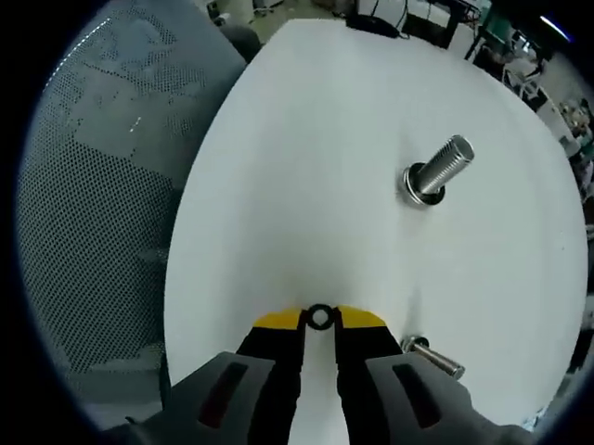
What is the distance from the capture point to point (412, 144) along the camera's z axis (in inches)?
6.18

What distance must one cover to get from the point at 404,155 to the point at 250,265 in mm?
156

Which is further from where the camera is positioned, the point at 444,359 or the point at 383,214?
the point at 383,214

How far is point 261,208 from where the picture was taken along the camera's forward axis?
0.141 meters

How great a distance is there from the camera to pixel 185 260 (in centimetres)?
13.1

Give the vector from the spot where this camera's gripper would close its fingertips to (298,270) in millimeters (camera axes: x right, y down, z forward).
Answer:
(-20, -23, 2)

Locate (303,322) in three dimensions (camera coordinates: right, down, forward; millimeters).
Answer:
(-4, 50, 89)

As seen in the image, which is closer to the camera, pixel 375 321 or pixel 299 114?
pixel 375 321

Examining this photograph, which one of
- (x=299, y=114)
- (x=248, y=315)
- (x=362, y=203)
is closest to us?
(x=248, y=315)

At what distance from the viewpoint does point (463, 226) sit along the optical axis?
5.36 inches

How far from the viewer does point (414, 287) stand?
12.5 cm

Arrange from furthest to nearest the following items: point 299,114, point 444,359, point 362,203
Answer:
point 299,114, point 362,203, point 444,359

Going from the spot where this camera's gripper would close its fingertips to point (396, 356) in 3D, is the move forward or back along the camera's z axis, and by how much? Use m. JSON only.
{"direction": "back", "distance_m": 0.073}

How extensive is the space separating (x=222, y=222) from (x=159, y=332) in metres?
0.129

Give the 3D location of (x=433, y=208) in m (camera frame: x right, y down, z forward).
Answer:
(0.102, -0.012, 0.141)

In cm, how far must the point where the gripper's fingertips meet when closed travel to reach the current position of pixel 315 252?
3.6

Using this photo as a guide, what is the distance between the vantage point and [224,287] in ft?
0.413

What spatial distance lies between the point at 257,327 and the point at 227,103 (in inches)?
8.45

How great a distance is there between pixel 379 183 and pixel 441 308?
114 millimetres

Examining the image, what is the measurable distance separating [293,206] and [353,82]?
16.6 centimetres

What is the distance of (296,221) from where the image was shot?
0.454 feet

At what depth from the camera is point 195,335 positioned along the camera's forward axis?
0.115 meters

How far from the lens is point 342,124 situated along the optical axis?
16.1 cm

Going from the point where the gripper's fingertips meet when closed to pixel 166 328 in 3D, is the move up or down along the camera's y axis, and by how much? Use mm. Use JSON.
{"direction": "down", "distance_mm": 35}

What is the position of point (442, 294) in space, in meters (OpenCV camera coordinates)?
(0.103, 0.057, 0.122)

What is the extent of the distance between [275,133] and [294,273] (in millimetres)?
119

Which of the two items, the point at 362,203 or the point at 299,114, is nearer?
the point at 362,203
